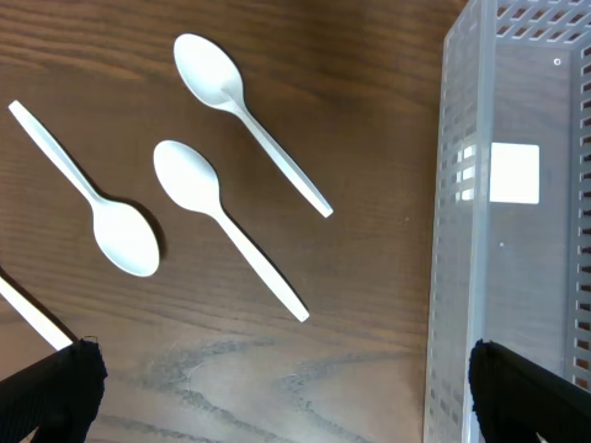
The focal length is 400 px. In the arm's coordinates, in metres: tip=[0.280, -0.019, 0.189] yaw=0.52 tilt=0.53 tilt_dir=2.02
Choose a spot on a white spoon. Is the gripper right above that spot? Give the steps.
White spoon: at (185, 171)
Going straight down, the gripper lands at: (269, 288)
Offset right in the image ≈ -0.063 m
Offset up in the image ≈ 0.085 m
Image right, in the arm's axes = (cos(yaw), sin(yaw)) = (cos(0.52), sin(0.52)) = (0.868, 0.497)
Image up, in the arm's axes = (-sin(yaw), cos(yaw)) = (-0.497, 0.868)
Move = offset right × image right + offset up × image up = -0.063 × (0.868, 0.497) + 0.085 × (-0.497, 0.868) = (-0.097, 0.042) m
Goal = tip + move = (0.280, -0.019) + (-0.097, 0.042) = (0.183, 0.023) m
Length of the move = √((-0.097)² + 0.042²) = 0.106 m
Lined up (within 0.02 m)? 0.106 ≥ 0.02, so no
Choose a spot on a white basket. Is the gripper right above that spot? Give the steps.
White basket: at (554, 234)
Going straight down, the gripper lands at: (269, 288)
Offset right in the image ≈ 0.216 m
Offset up in the image ≈ 0.041 m
Image right, in the arm's axes = (cos(yaw), sin(yaw)) = (cos(0.52), sin(0.52)) = (0.868, 0.497)
Image up, in the arm's axes = (-sin(yaw), cos(yaw)) = (-0.497, 0.868)
Move = offset right × image right + offset up × image up = 0.216 × (0.868, 0.497) + 0.041 × (-0.497, 0.868) = (0.167, 0.143) m
Goal = tip + move = (0.280, -0.019) + (0.167, 0.143) = (0.447, 0.124) m
Length of the move = √(0.167² + 0.143²) = 0.220 m
Lined up (within 0.02 m)? 0.220 ≥ 0.02, so no
